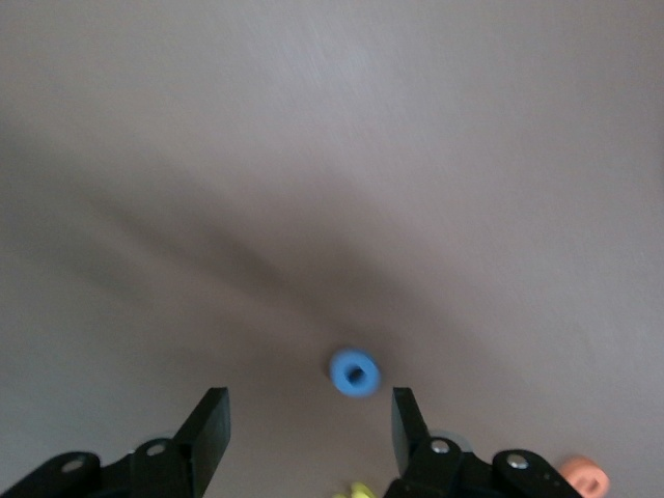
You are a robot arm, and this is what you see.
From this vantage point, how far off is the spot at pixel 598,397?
237 millimeters.
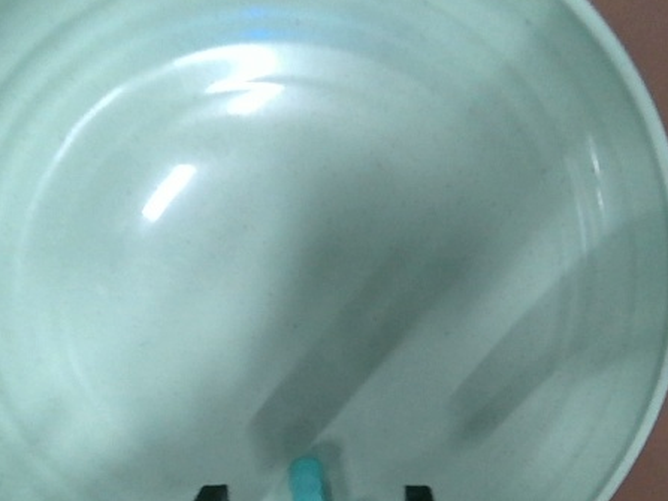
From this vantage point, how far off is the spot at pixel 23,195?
141 millimeters.
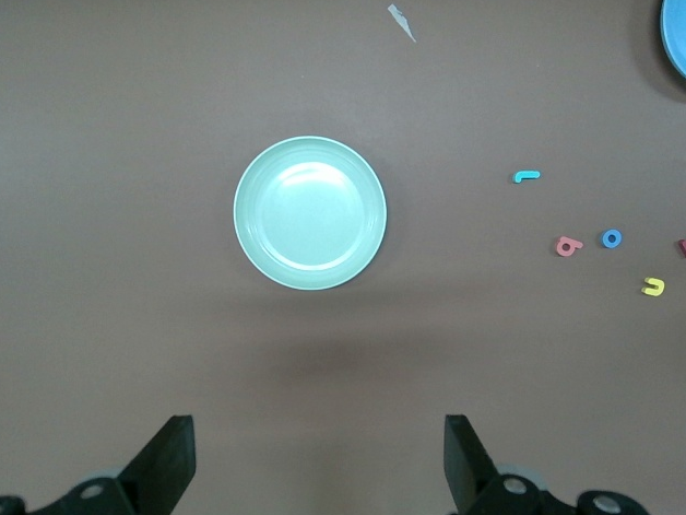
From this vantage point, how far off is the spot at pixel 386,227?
574 millimeters.
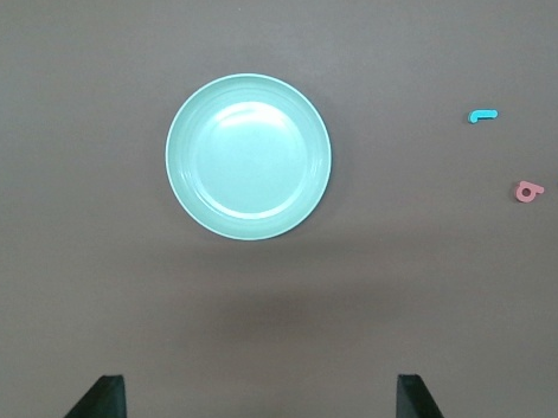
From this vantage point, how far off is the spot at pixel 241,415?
627 millimeters.
